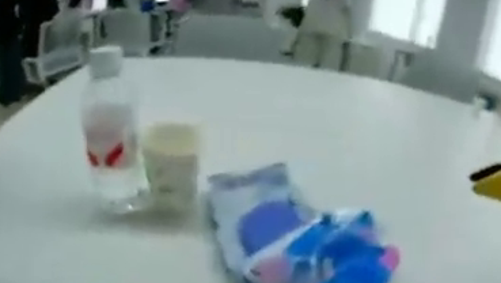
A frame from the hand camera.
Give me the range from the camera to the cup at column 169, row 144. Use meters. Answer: 0.279 m.
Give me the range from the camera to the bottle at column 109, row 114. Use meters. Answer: 0.232 m.
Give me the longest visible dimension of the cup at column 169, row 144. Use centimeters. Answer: 9.6 cm.
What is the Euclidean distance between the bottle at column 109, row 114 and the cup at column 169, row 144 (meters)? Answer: 0.070 m.
